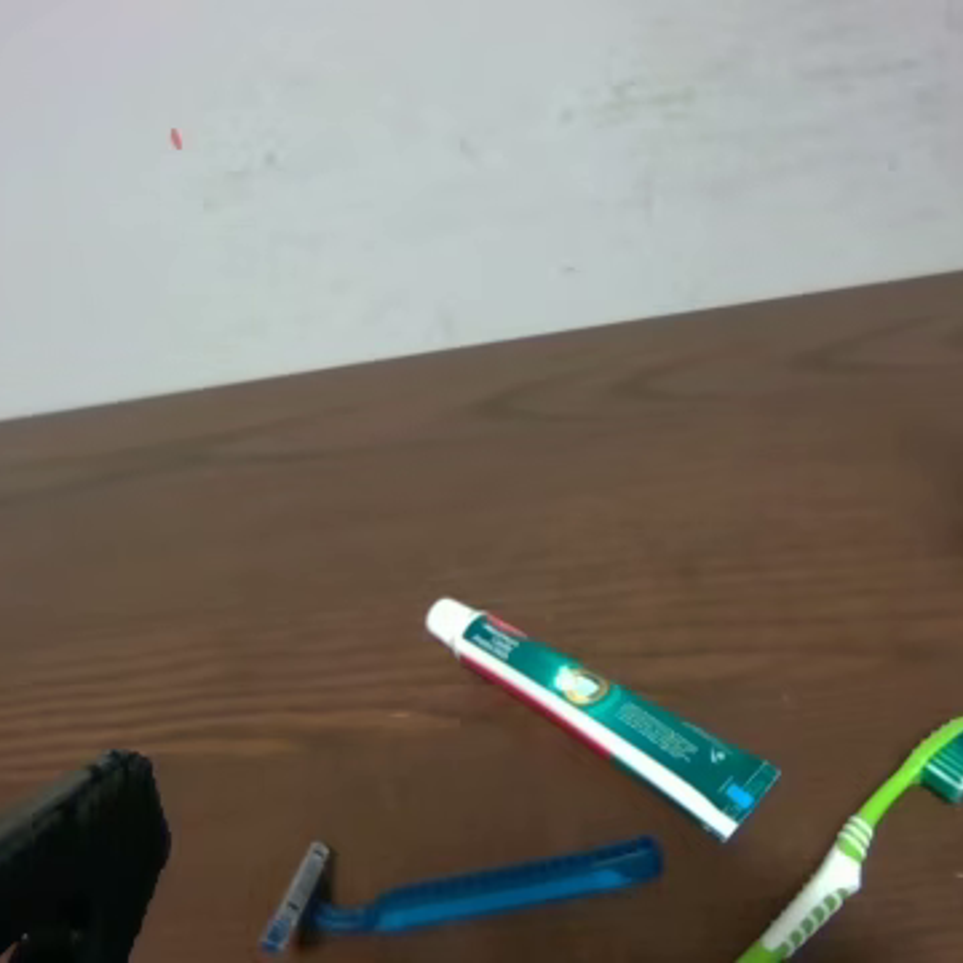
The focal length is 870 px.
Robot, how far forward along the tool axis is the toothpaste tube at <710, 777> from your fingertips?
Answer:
It's 136 mm.
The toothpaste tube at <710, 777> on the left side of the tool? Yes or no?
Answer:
No
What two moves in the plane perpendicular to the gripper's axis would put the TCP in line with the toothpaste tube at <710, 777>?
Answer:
Move the gripper 51 mm right and 132 mm down.
